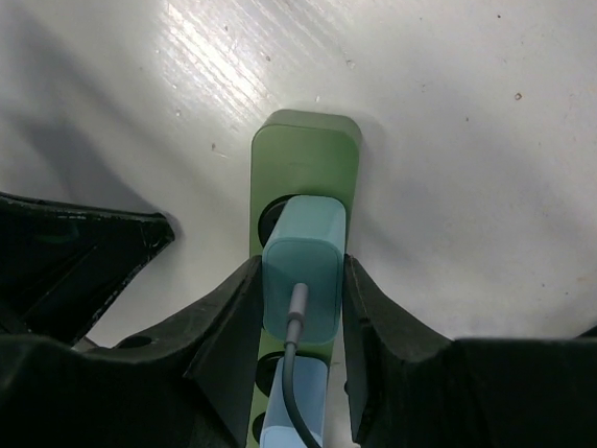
How much distance separates the camera from the surface at [596, 192] (inches)?
7.3

Depth comparison between the surface at [147, 364] and the surface at [103, 24]: which is farther?
surface at [103, 24]

Depth estimate for the surface at [225, 249], please. (in inches)
9.0

How far away from the viewer does the surface at [402, 227] sit (inches)?
8.2

Taking 5 in as the threshold, is the surface at [36, 98] beyond it from the camera?
Yes

The surface at [201, 184] — depth (inches)?
8.4

Distance from the surface at [147, 364] to the surface at [103, 24] (inches)?
7.5

